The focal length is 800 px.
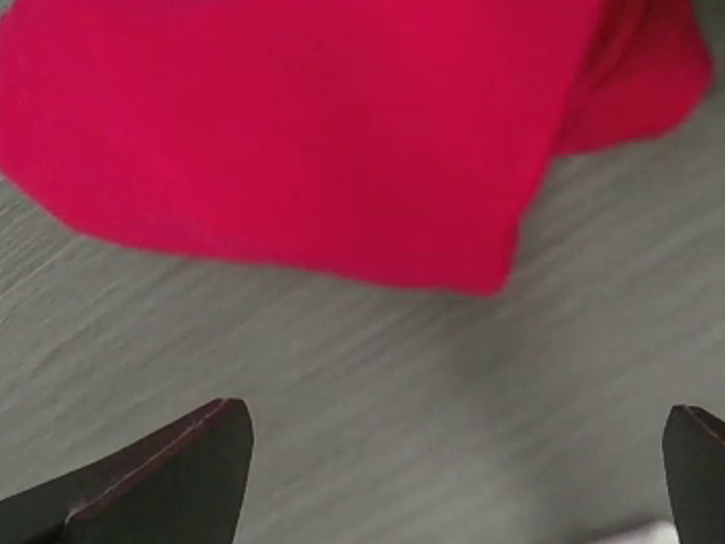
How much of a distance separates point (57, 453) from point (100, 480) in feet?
0.866

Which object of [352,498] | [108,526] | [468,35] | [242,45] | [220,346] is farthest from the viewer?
[220,346]

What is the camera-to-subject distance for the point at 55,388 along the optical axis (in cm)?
35.2

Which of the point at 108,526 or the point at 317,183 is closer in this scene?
the point at 108,526

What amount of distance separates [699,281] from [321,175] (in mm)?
134

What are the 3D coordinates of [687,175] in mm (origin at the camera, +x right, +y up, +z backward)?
(114, 34, -270)

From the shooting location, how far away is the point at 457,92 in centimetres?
25.2

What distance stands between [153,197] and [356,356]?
92 mm

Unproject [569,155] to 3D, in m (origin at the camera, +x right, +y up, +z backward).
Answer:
(0.074, 0.042, -0.282)

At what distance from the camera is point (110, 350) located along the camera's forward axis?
1.128 feet

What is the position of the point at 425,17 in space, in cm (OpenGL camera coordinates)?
(2.0, 8.0, -25.7)

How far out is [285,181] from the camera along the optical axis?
0.270 meters

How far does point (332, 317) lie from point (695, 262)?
5.38 inches

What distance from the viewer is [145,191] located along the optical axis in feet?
0.935

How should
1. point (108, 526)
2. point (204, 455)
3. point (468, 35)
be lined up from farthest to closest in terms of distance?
point (468, 35) > point (204, 455) > point (108, 526)

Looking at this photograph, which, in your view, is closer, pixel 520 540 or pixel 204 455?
pixel 204 455

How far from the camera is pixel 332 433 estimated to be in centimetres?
30.8

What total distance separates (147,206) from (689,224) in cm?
18.8

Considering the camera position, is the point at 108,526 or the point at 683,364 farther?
the point at 683,364

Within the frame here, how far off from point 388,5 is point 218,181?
80 millimetres

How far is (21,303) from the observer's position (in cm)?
36.1

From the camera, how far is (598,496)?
27.2cm

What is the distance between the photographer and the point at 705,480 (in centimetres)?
12.0
